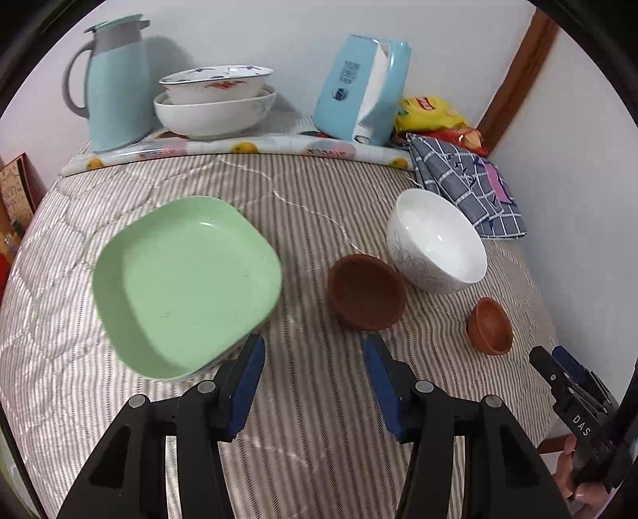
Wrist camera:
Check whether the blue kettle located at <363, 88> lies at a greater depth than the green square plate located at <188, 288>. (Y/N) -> Y
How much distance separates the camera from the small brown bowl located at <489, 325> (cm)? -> 23.9
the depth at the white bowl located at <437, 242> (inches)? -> 10.5
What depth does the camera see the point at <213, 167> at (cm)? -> 28.0
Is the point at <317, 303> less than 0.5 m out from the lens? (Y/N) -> Y
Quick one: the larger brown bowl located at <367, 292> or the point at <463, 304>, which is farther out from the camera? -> point at <463, 304>
